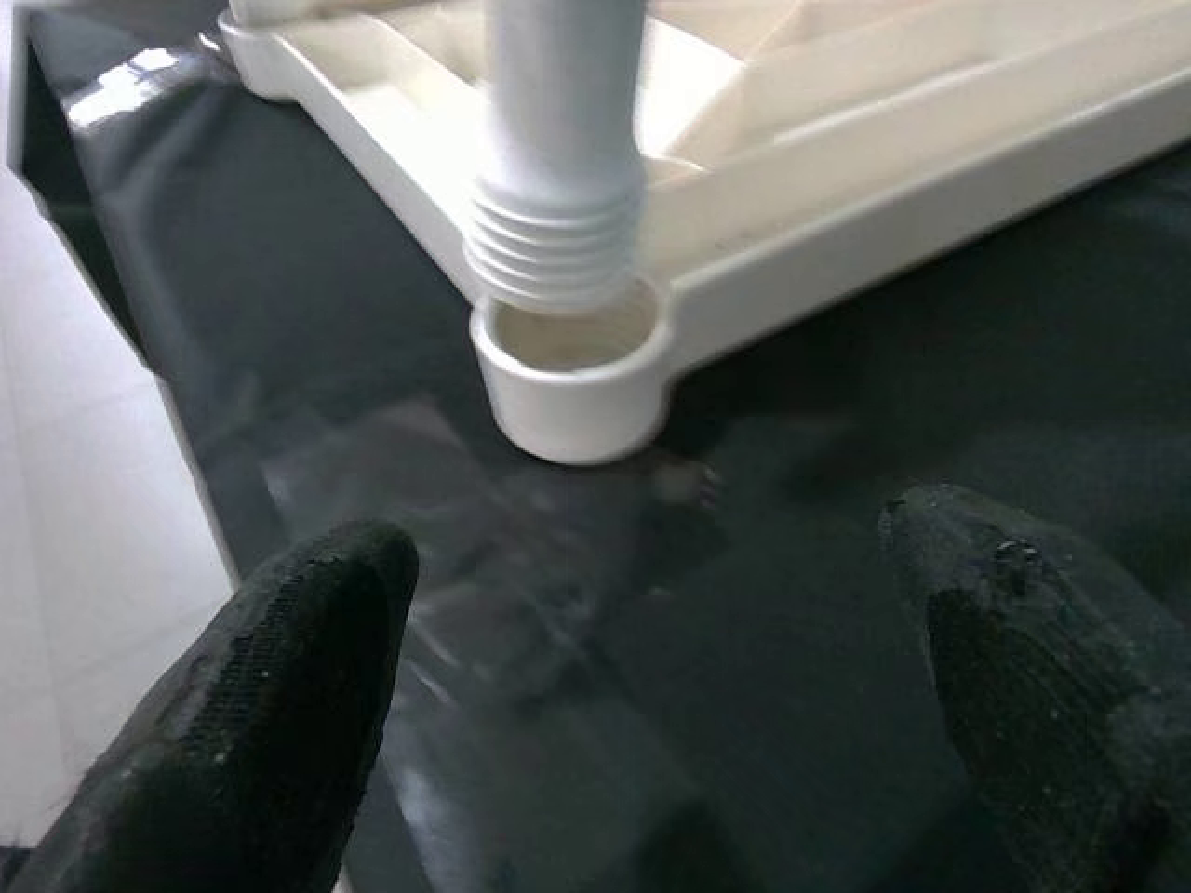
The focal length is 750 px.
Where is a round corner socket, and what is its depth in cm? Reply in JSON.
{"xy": [577, 382], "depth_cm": 18.6}
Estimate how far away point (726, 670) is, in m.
0.169
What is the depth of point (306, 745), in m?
0.069
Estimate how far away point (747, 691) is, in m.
0.166
